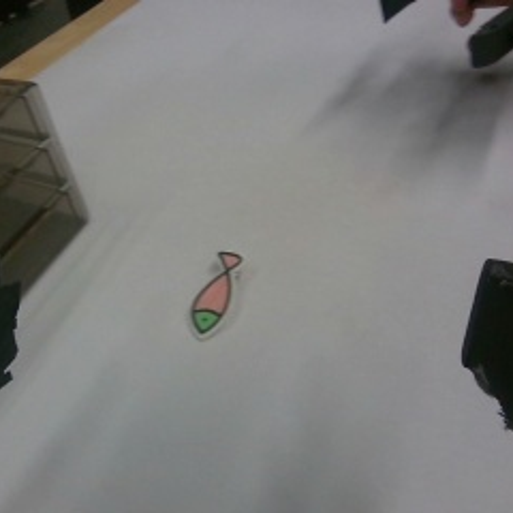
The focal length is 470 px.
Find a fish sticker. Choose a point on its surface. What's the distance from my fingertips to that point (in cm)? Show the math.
Where the fingertips would meet: at (232, 287), depth ≈ 11.4 cm
Fish sticker: at (210, 308), depth ≈ 26.1 cm
Forward = object depth - fingertip depth = 26.1 - 11.4 = 14.7 cm
Right of the fingertips ≈ 0.0 cm
Down from the fingertips ≈ 2.2 cm
Distance = √(forward² + right² + down²) = √(14.7² + 0.0² + 2.2²) = 14.9 cm
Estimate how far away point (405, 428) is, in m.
0.209
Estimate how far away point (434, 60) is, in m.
0.418
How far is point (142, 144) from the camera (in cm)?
38.6
